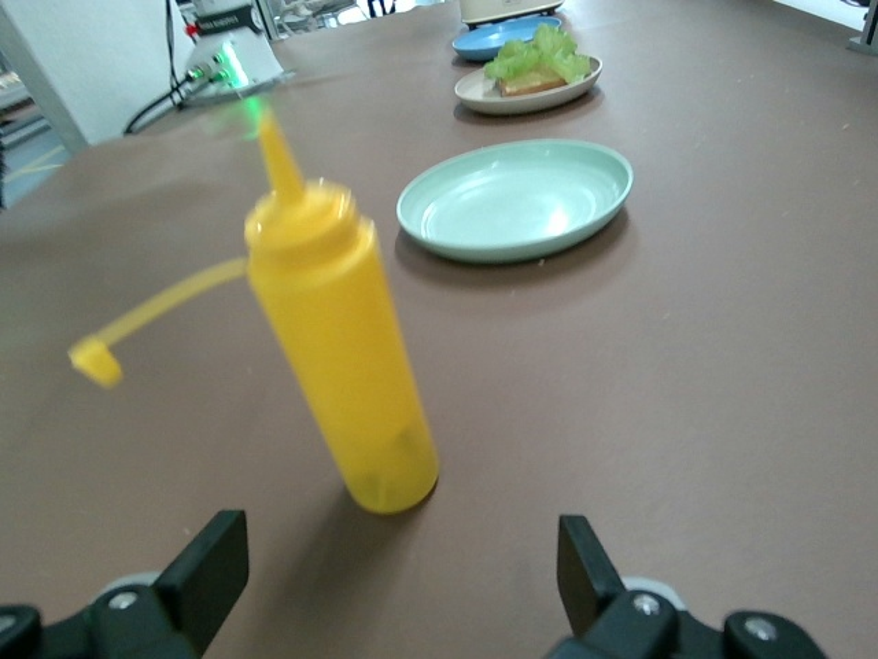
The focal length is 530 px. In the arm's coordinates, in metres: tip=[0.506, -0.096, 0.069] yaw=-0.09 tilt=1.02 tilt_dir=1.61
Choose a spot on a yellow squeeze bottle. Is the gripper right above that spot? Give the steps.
Yellow squeeze bottle: pixel (316, 271)
Going straight down, the gripper lands at: (453, 624)
Error right in the picture ≈ -0.017 m
Error up in the picture ≈ 0.056 m
Picture right, in the arm's axes = (cos(yaw), sin(yaw)) = (cos(-0.09), sin(-0.09)) = (0.996, -0.090)
Picture up, in the arm's axes = (-sin(yaw), cos(yaw)) = (0.090, 0.996)
Move = error right · picture right + error up · picture up = -0.017 · (0.996, -0.090) + 0.056 · (0.090, 0.996) = (-0.012, 0.057) m
Goal = tip + move = (0.506, -0.096) + (-0.012, 0.057) = (0.494, -0.039) m
Length of the move = √((-0.012)² + 0.057²) = 0.058 m
Lined up (within 0.02 m)? 0.058 ≥ 0.02, so no
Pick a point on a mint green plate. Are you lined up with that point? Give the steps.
Mint green plate: pixel (516, 199)
Going straight down, the gripper lands at: (453, 624)
Error right in the picture ≈ 0.068 m
Error up in the picture ≈ 0.349 m
Picture right, in the arm's axes = (cos(yaw), sin(yaw)) = (cos(-0.09), sin(-0.09)) = (0.996, -0.090)
Picture up, in the arm's axes = (-sin(yaw), cos(yaw)) = (0.090, 0.996)
Move = error right · picture right + error up · picture up = 0.068 · (0.996, -0.090) + 0.349 · (0.090, 0.996) = (0.099, 0.341) m
Goal = tip + move = (0.506, -0.096) + (0.099, 0.341) = (0.605, 0.245) m
Length of the move = √(0.099² + 0.341²) = 0.355 m
Lined up (within 0.02 m)? 0.355 ≥ 0.02, so no
